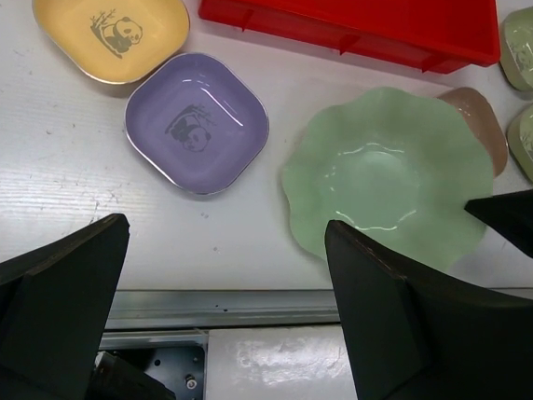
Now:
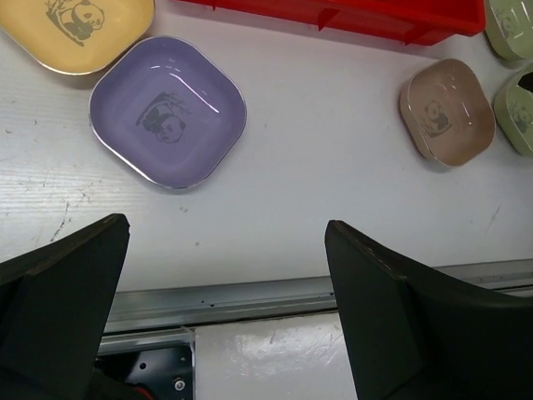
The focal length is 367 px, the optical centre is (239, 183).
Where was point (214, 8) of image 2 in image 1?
[244, 30]
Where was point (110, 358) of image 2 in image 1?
[127, 352]
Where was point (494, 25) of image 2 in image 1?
[509, 57]
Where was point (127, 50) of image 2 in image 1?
[161, 64]
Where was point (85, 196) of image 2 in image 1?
[113, 196]
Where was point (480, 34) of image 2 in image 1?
[495, 65]
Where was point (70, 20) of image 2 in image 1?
[111, 34]
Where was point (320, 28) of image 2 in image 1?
[341, 52]
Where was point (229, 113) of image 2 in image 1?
[252, 127]
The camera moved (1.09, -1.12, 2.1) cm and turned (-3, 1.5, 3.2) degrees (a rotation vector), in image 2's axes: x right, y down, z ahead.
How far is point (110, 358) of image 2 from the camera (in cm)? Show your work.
Match in image 1: (127, 352)
Lens distortion: small
Corrected for the turn = (127, 352) rotated by (3, -1.5, -3.2) degrees = (128, 337)
Disparity in y = 337 − 358 = -21 px
Pixels from centre = 337 − 183 = 154 px
Depth = (focal length × move down − pixels from centre × move ahead) / disparity = (367 × (-1.12) − 154 × 2.1) / (-21) = (-411.04 − 323.4) / (-21) = -734.44 / (-21) = 35.0 cm
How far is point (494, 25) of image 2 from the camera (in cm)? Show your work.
Match in image 1: (509, 57)
Lens distortion: small
Corrected for the turn = (509, 57) rotated by (3, -1.5, -3.2) degrees = (492, 23)
Disparity in x = 492 − 494 = -2 px, too small to triangulate
Estimated depth ≈ 58.0 cm
